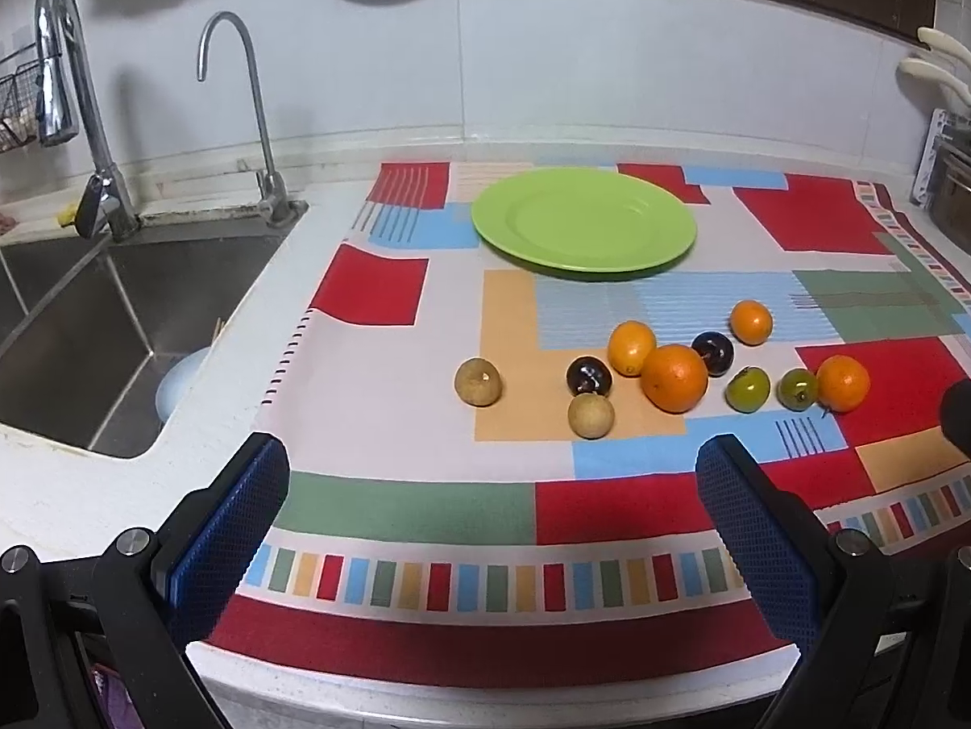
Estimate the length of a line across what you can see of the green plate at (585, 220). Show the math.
Physical size ≈ 21.7 cm
Edges: (472, 215), (695, 225)
Apparent size = √((695 - 472)² + (225 - 215)²) = 223 px
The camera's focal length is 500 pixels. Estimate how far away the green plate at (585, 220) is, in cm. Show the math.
Depth = focal length · physical size / apparent size = 500 · 21.7 / 223 = 48.7 cm
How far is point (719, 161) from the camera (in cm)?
57.5
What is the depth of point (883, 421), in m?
0.258
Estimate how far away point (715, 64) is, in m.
0.519
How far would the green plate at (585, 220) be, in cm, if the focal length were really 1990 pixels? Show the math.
Depth = focal length · physical size / apparent size = 1990 · 21.7 / 223 = 193.6 cm
